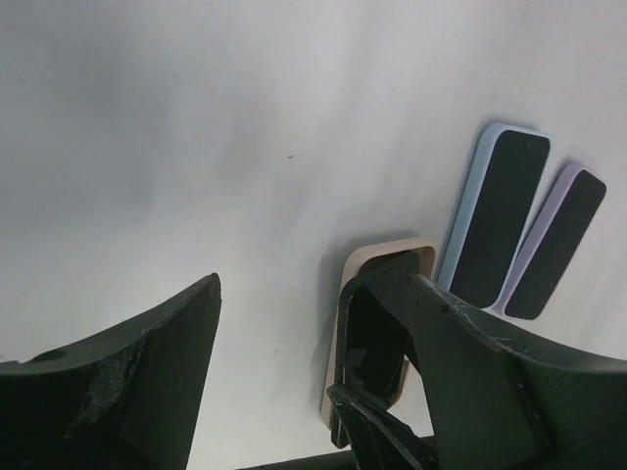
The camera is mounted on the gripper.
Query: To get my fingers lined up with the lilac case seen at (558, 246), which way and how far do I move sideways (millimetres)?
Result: 229 mm right
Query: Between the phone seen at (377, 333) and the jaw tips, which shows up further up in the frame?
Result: The jaw tips
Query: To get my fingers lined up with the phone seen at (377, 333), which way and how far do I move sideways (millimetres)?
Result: 43 mm right
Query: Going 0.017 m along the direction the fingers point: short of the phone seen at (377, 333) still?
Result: Yes
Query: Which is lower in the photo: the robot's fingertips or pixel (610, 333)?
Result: Pixel (610, 333)
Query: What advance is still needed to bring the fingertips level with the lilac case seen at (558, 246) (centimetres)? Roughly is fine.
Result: Approx. 14 cm
